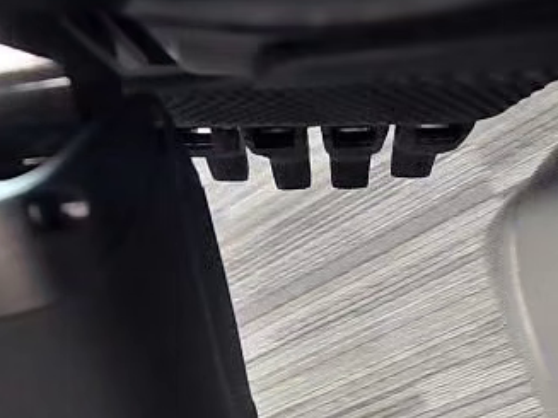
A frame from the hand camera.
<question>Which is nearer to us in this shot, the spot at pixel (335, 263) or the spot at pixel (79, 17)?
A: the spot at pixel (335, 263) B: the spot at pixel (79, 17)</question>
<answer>B: the spot at pixel (79, 17)</answer>
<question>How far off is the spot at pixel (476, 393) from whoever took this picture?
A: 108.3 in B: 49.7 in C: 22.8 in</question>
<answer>C: 22.8 in</answer>
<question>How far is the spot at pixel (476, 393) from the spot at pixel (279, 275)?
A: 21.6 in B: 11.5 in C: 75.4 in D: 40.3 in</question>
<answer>B: 11.5 in</answer>
